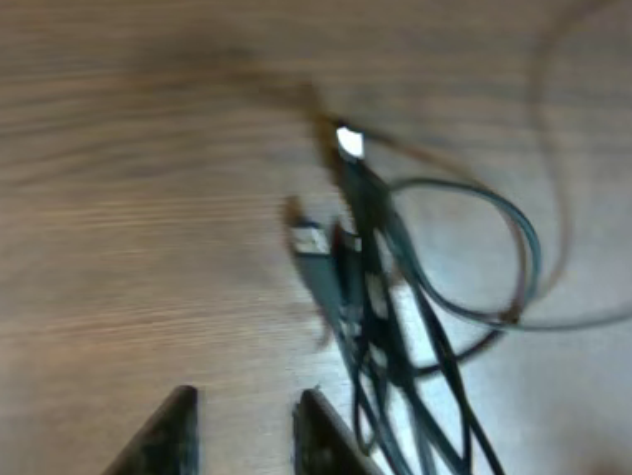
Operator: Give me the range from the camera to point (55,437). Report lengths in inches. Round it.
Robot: I'd estimate 9 in.
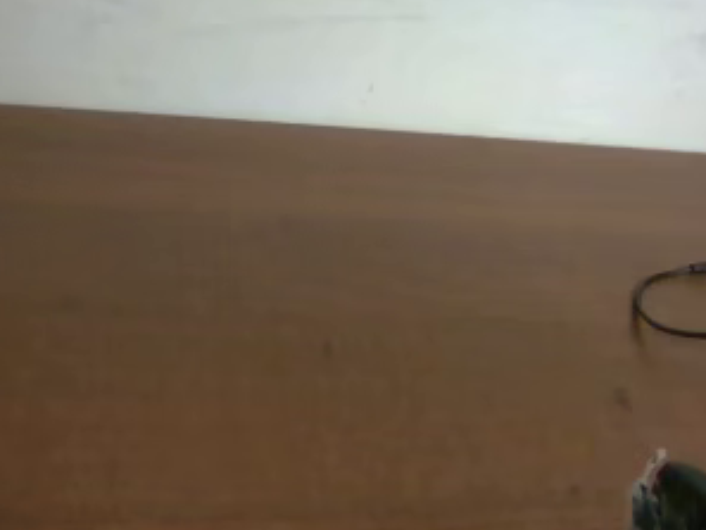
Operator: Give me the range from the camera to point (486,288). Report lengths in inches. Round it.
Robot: I'd estimate 18 in.
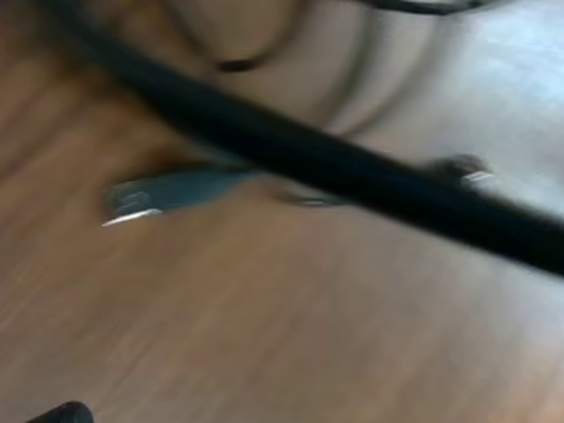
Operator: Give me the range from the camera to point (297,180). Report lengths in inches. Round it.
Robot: I'd estimate 9 in.
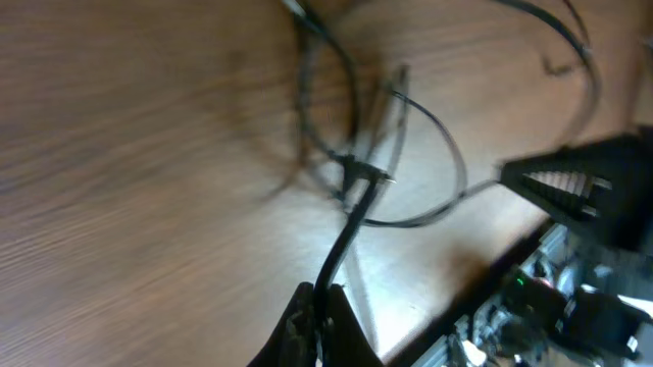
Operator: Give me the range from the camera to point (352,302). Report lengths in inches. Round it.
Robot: I'd estimate 12 in.
